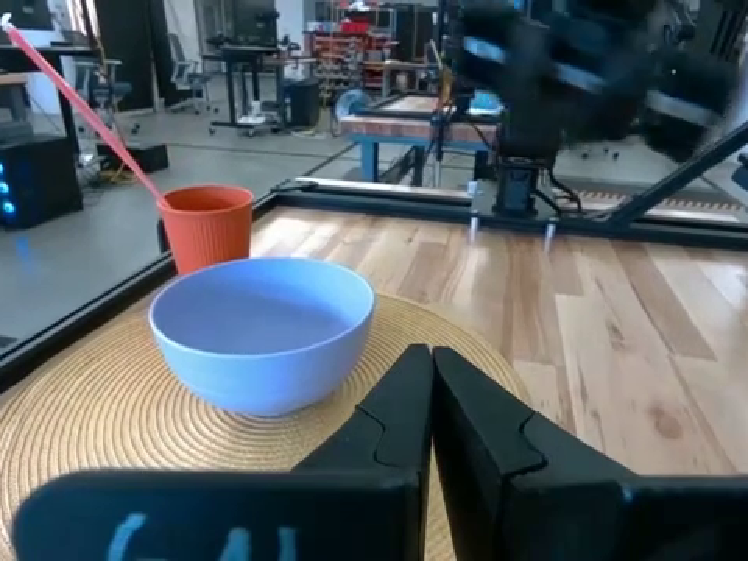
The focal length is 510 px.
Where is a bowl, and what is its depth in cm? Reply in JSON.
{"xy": [262, 329], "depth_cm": 40.2}
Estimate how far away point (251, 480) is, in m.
0.034
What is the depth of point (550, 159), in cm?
70.5
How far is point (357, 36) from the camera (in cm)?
461.4
